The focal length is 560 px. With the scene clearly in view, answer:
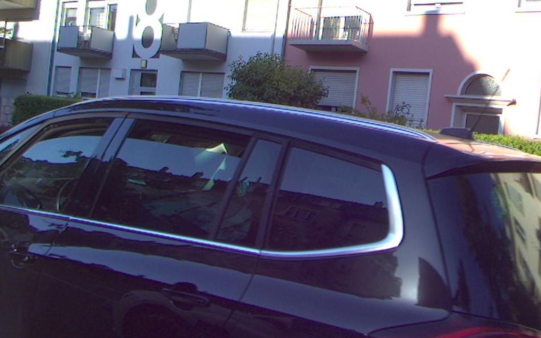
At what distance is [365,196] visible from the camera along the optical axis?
1.70 meters

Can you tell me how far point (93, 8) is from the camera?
2539 centimetres

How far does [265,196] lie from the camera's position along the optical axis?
1.93 meters

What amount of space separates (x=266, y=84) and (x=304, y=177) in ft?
43.0

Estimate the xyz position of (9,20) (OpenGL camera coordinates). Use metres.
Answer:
(-12.28, 6.87, -29.67)

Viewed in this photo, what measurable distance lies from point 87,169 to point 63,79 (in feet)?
84.5

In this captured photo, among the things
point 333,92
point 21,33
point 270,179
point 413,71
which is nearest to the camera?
point 270,179

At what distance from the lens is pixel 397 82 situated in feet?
50.6

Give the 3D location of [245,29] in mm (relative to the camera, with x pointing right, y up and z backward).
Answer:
(-759, 4516, -19406)

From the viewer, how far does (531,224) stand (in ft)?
5.20

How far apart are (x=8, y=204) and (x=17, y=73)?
28.1 meters

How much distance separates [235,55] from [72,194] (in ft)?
57.1

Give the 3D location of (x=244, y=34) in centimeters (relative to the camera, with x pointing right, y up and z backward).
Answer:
(-78, 431, -1924)

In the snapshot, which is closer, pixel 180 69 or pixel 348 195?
pixel 348 195

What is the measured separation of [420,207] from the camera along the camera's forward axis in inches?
61.9

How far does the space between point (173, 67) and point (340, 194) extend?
20.5 meters

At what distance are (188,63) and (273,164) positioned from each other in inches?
778

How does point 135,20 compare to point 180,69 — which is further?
point 135,20

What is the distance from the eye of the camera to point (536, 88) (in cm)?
1271

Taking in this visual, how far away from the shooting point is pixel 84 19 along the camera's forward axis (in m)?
25.6

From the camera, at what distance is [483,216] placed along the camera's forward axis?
148cm

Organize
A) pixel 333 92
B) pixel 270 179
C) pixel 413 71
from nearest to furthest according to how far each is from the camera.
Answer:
1. pixel 270 179
2. pixel 413 71
3. pixel 333 92
